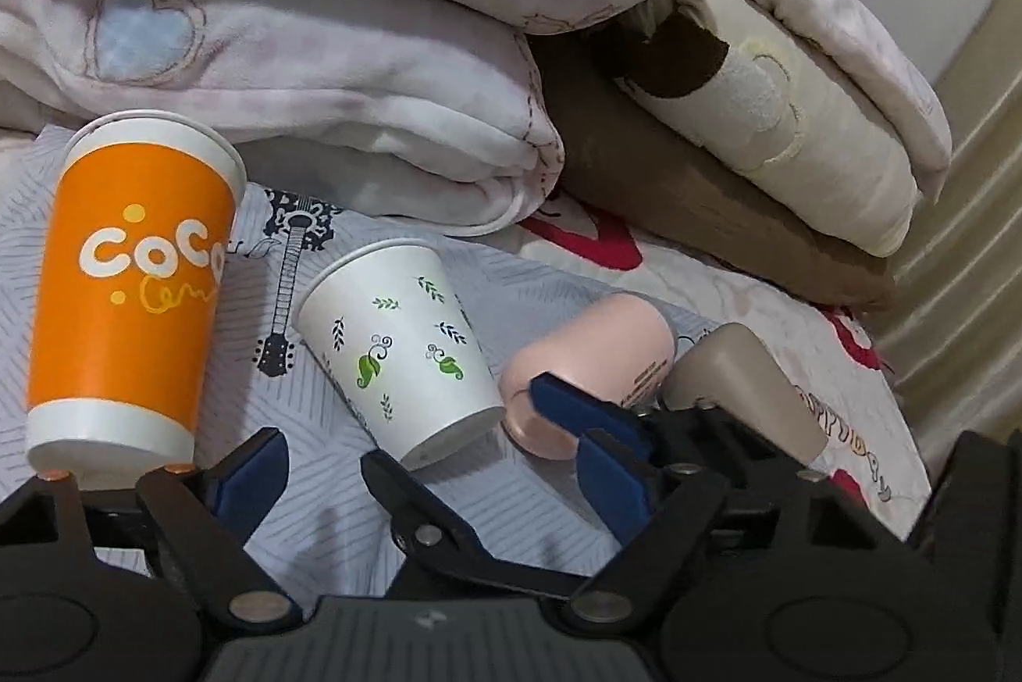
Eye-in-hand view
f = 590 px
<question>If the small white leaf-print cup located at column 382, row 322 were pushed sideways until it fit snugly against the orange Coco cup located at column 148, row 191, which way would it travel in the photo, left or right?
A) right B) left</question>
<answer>B</answer>
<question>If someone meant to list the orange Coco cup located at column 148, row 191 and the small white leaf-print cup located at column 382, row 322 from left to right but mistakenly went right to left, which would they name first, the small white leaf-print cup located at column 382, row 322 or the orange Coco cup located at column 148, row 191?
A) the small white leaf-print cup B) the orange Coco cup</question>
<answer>A</answer>
